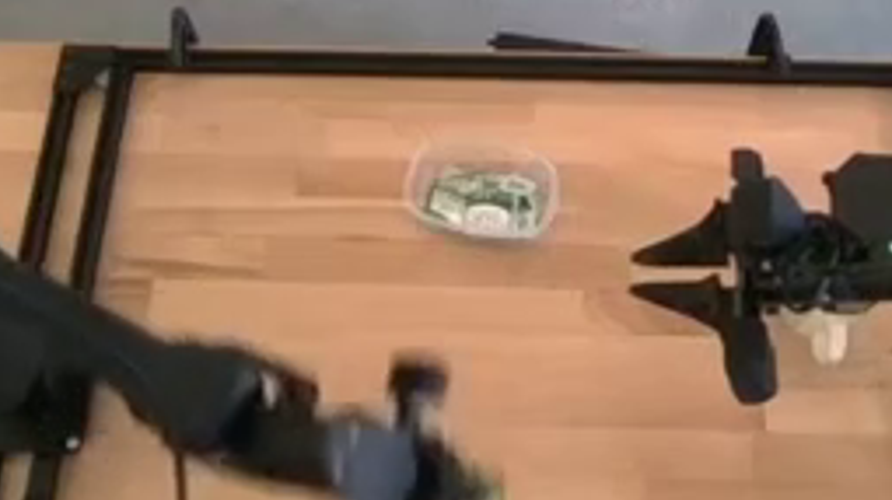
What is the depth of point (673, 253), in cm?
82.9
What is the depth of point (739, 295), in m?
0.792
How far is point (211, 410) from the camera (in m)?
0.716
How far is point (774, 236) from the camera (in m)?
0.725
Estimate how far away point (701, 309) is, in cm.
81.0
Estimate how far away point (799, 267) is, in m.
0.719
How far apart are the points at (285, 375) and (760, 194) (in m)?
0.337
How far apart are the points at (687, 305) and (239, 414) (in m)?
0.323
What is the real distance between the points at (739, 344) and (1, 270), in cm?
46.9
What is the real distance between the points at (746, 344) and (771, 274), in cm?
5.0
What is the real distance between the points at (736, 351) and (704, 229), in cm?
10.9
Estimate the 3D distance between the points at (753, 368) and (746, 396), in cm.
4.1
